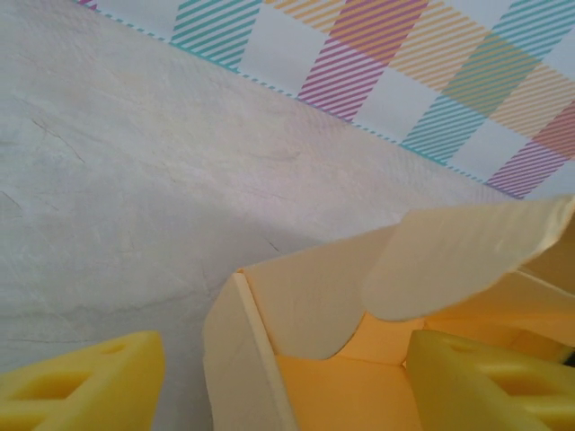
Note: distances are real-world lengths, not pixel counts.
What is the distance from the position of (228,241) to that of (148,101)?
0.163 meters

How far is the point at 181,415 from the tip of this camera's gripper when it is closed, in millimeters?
108

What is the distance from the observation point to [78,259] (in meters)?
0.197

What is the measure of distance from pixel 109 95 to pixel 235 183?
134 mm

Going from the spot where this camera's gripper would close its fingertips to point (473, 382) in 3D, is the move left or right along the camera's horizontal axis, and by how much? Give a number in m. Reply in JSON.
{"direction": "right", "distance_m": 0.034}

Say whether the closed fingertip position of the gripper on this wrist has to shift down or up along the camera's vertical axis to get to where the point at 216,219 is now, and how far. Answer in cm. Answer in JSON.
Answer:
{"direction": "up", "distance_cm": 3.3}

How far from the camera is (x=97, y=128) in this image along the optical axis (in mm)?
269

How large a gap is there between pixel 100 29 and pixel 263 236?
292 millimetres

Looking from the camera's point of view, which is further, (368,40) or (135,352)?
(368,40)

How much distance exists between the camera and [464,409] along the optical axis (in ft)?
0.218

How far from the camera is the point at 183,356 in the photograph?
0.187 metres

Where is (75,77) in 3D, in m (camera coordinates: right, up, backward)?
(-0.177, 0.119, -0.299)

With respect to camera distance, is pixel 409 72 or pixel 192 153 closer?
pixel 192 153

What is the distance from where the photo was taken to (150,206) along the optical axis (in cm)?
24.3

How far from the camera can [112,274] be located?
20.0 centimetres

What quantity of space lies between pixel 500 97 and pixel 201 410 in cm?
52.9

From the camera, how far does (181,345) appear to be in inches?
7.48

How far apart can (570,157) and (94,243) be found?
2.197 feet

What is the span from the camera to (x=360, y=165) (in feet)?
1.351

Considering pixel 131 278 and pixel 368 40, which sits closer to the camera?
pixel 131 278

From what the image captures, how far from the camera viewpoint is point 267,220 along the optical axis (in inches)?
11.14

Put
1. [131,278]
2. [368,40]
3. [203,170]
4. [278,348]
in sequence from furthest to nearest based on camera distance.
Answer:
[368,40] → [203,170] → [131,278] → [278,348]

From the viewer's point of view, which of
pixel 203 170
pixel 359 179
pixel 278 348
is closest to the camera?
pixel 278 348

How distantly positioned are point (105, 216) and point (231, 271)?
8.7 centimetres

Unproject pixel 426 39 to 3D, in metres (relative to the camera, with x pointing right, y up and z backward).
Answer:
(0.177, 0.218, -0.431)

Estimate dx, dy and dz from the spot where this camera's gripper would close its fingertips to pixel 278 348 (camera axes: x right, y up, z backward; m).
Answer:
(-0.002, -0.008, -0.021)

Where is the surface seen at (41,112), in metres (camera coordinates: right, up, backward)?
(-0.177, 0.076, -0.256)
